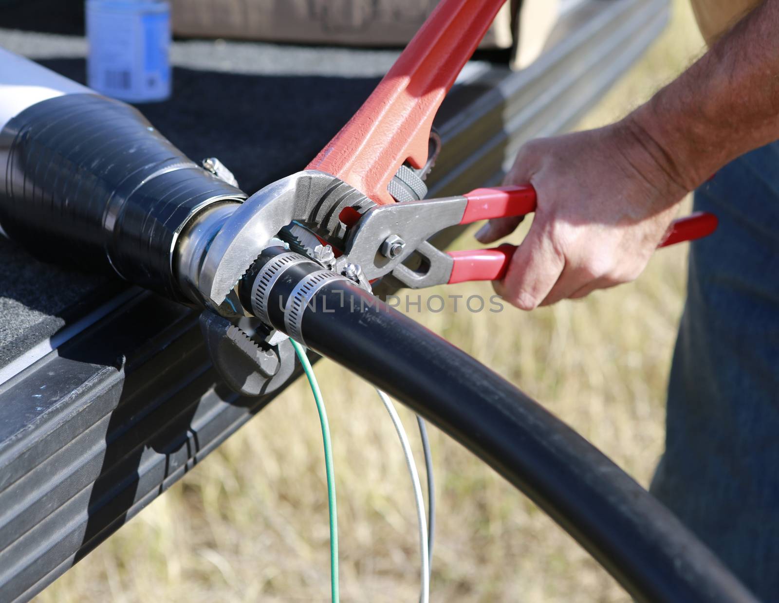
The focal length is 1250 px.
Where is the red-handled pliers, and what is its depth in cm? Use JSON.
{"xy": [458, 266], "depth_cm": 79.7}
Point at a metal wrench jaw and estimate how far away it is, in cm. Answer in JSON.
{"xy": [255, 230], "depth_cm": 66.8}
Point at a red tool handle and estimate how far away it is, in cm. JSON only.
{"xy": [505, 251], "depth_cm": 82.7}
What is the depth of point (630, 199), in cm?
81.5
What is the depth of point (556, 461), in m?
0.58
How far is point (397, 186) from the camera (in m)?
0.78
